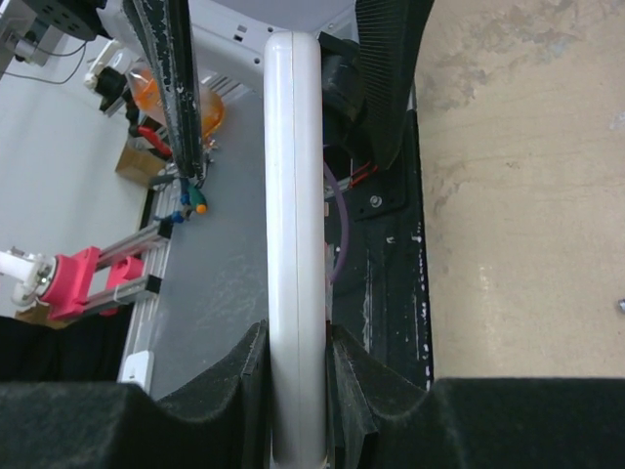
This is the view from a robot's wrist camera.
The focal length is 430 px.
Operator: is the point at <236, 371> more distant from the lens than the point at <618, 309>
1) No 2) Yes
Robot: 1
Operator: Which is farther away in this picture, the point at <488, 387> or the point at <43, 162>?
1) the point at <43, 162> 2) the point at <488, 387>
Robot: 1
Operator: Say which is more distant from the camera: the point at <164, 74> or the point at <65, 103>.
1) the point at <164, 74> 2) the point at <65, 103>
Robot: 2
Operator: Find the distance between the point at <53, 141> and the camera.
1) 480.7 cm 2) 249.3 cm
Robot: 2
Operator: How far is the point at <164, 74> to the point at <53, 141>?
1) 285.8 cm 2) 194.4 cm
Robot: 1
Operator: Estimate the real-world distance between the point at <65, 103> and the point at <488, 387>.
1) 311.4 cm 2) 200.4 cm
Robot: 1
